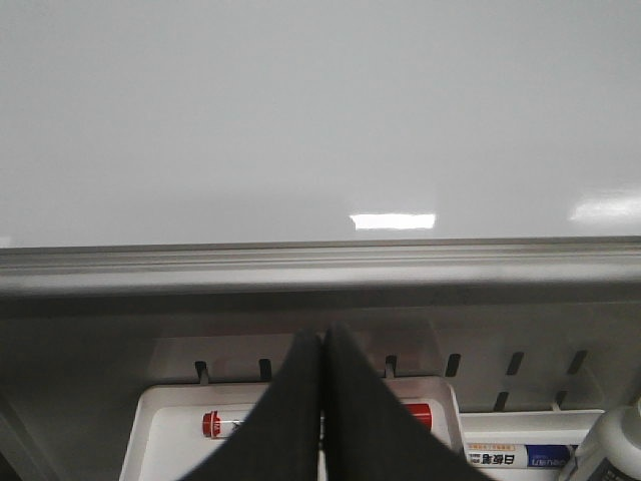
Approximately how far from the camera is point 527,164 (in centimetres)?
20.6

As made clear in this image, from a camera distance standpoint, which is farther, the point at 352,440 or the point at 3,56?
the point at 3,56

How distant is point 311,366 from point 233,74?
0.15 metres

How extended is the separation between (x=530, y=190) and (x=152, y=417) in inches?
10.22

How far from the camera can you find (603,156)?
0.21 meters

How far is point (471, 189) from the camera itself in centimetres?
20.6

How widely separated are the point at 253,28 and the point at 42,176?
0.11 meters

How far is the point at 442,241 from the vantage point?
207mm

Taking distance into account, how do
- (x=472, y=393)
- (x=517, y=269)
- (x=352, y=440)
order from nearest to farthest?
(x=352, y=440), (x=517, y=269), (x=472, y=393)

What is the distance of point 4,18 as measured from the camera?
0.21 m

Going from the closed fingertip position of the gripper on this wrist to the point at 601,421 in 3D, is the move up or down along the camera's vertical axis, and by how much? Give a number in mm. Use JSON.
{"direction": "down", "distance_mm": 75}

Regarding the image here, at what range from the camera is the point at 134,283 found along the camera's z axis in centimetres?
20.2

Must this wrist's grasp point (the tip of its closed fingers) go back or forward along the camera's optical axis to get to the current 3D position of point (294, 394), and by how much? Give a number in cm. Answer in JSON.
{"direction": "back", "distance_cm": 3.4}

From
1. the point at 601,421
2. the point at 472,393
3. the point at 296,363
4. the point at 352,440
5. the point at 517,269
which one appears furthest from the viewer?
the point at 472,393

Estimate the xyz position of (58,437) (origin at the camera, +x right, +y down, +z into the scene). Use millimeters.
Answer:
(-189, 147, 352)

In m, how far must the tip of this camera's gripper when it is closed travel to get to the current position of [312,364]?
0.03

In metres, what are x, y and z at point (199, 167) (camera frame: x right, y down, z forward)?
(-0.052, -0.026, 0.206)

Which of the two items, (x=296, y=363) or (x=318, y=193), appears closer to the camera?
(x=296, y=363)

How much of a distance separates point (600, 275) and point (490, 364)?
13.0 centimetres

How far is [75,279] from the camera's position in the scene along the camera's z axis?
20.2 cm

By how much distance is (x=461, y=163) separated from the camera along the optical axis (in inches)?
8.10

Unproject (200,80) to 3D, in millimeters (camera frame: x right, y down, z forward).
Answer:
(-52, -63, 209)

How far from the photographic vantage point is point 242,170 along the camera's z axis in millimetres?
206

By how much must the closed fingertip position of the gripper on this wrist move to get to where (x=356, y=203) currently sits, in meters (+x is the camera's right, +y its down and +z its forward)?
(0.013, -0.043, 0.089)

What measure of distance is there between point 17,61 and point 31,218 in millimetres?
66

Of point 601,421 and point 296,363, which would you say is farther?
point 601,421

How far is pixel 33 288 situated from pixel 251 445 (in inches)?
6.73
